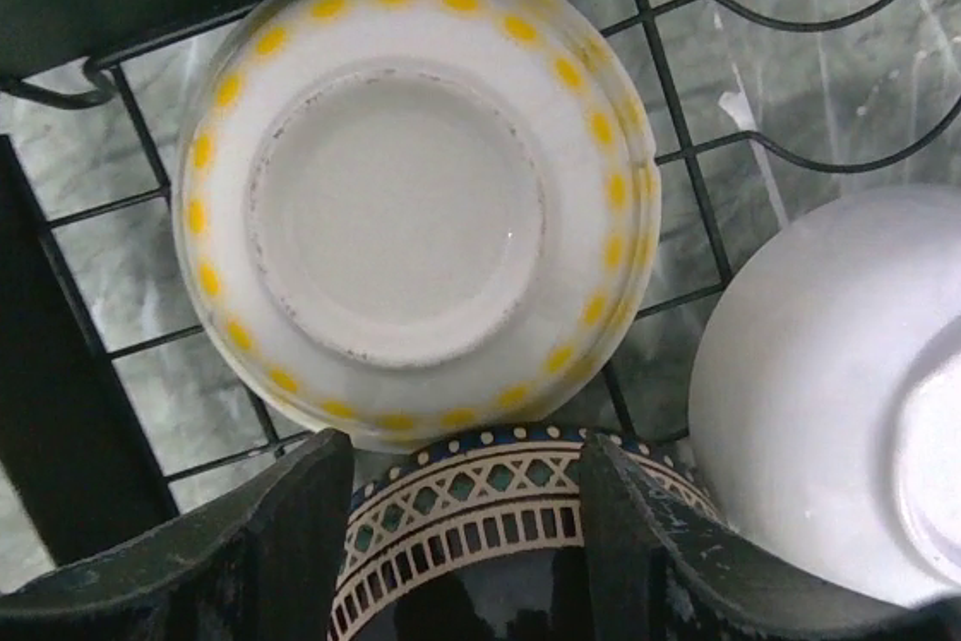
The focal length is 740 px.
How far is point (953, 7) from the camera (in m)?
0.20
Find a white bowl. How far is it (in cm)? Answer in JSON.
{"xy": [941, 377], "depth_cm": 14.2}
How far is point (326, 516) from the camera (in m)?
0.13
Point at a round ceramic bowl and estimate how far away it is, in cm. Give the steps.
Pixel: (417, 220)
Edge pixels: (180, 253), (650, 136)
Size in pixels = sqrt((650 - 180)^2 + (253 - 136)^2) = 484 px
True size: about 10.6 cm
Distance = focal length * true size / size in pixels = 740 * 10.6 / 484 = 16.2 cm
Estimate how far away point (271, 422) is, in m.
0.22
